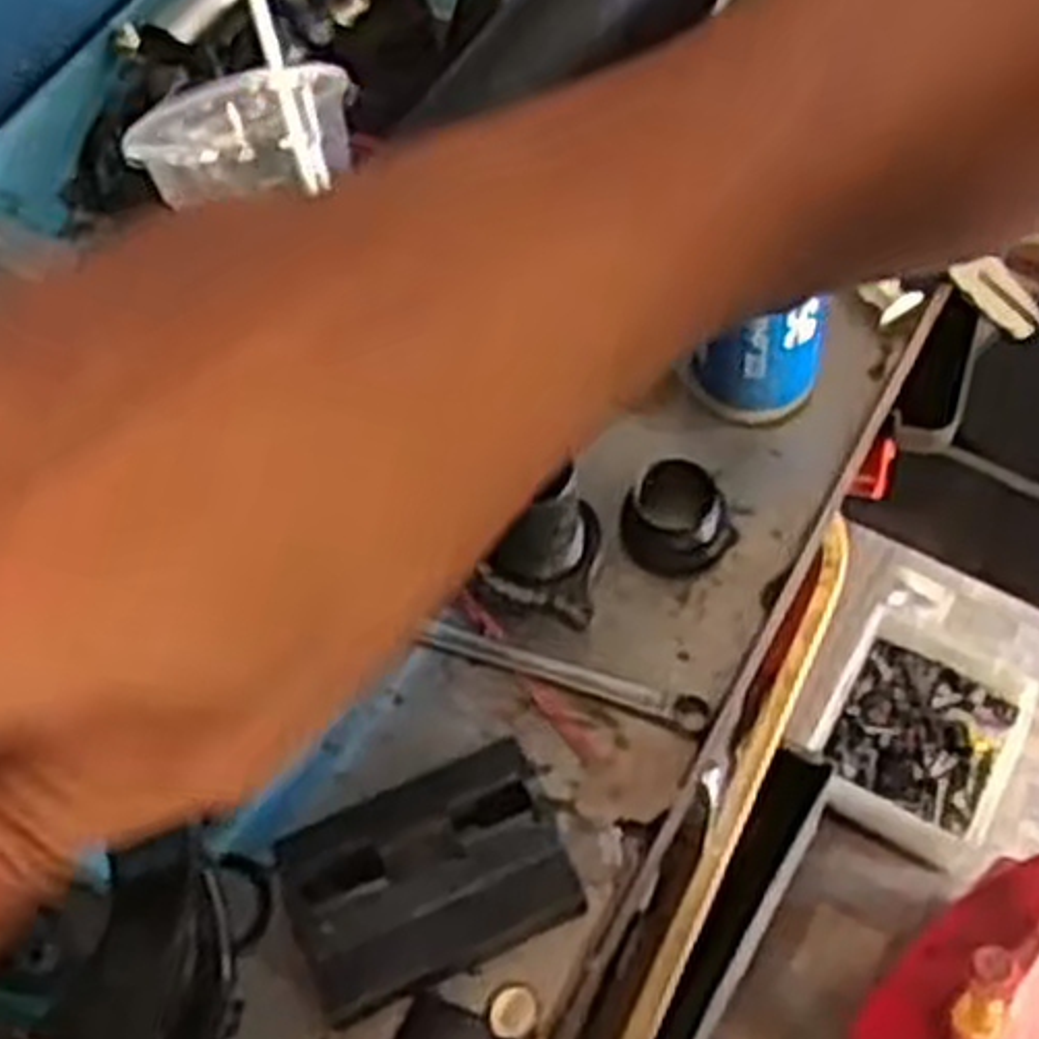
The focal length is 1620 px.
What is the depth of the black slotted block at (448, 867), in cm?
56.0
